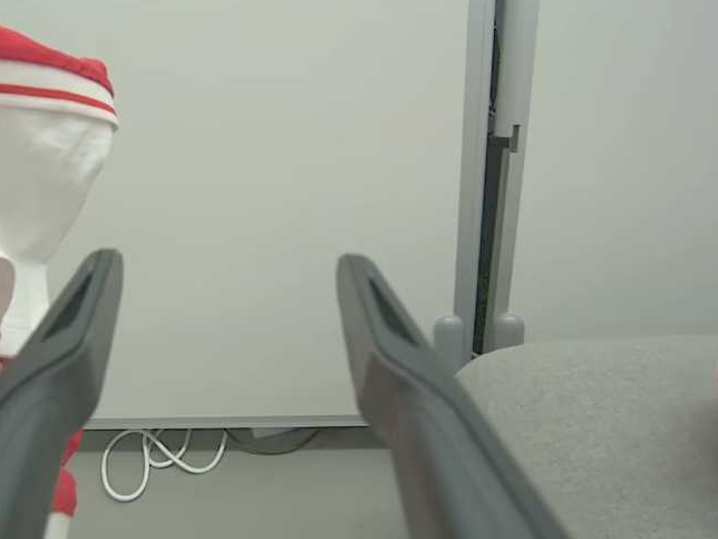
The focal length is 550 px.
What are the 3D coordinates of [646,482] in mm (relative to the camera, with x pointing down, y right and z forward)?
(124, 164, 363)

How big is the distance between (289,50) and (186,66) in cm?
12.7

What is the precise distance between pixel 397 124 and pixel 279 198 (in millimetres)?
173

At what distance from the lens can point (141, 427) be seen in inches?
32.07

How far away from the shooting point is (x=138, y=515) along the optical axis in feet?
2.438

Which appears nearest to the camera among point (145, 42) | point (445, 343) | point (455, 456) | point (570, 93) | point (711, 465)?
point (455, 456)

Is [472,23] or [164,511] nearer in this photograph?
[472,23]

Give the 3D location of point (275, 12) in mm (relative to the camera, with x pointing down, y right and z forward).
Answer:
(-302, -96, 625)

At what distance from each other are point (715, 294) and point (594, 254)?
0.178 meters

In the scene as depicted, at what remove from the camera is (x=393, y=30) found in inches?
25.66

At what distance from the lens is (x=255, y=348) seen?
79.0cm

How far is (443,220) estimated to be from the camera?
0.751 m

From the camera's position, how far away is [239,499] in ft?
2.584

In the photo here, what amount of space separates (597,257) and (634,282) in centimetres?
6.7

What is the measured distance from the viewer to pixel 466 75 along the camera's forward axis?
2.242 ft

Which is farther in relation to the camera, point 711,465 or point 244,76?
point 244,76

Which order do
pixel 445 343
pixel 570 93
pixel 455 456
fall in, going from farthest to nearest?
pixel 445 343
pixel 570 93
pixel 455 456

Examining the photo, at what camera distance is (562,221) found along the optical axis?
0.771 metres

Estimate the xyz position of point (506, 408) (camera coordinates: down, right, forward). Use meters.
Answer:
(0.106, 0.109, 0.456)

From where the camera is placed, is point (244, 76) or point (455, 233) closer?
point (244, 76)

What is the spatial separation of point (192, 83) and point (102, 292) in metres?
0.620

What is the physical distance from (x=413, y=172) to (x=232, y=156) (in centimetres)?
23.0

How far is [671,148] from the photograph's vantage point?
0.749m
